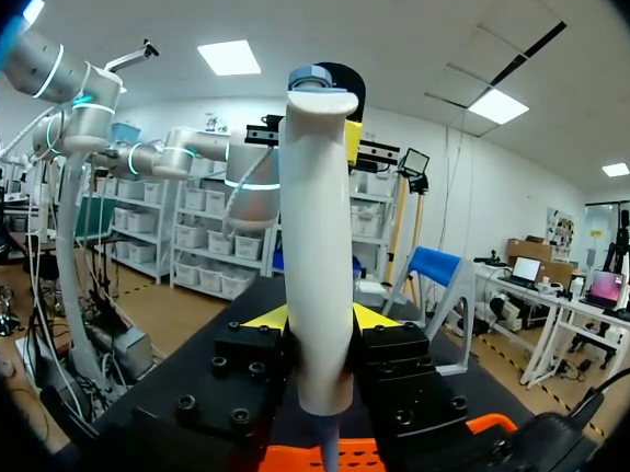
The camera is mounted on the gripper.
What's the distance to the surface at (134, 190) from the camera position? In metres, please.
around 2.45 m
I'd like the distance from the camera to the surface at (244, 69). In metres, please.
around 2.02 m
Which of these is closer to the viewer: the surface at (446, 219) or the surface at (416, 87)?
the surface at (416, 87)
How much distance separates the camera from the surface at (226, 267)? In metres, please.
around 2.54 m
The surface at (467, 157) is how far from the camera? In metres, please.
around 2.60 m
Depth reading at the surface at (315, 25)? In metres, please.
around 1.31 m
